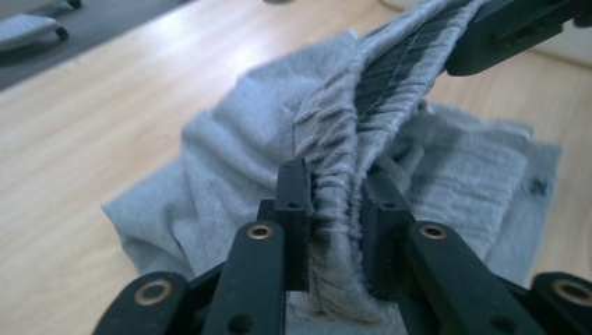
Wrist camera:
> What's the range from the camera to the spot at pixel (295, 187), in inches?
Around 3.4 inches.
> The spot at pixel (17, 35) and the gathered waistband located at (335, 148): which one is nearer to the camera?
That's the gathered waistband located at (335, 148).
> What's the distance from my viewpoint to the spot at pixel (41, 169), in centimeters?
Looks like 23.4 centimeters.
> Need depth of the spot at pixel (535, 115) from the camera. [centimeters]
The depth is 23.8 centimeters.
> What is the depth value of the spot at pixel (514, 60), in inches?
The depth is 11.0 inches.
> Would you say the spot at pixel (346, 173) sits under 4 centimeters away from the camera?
No
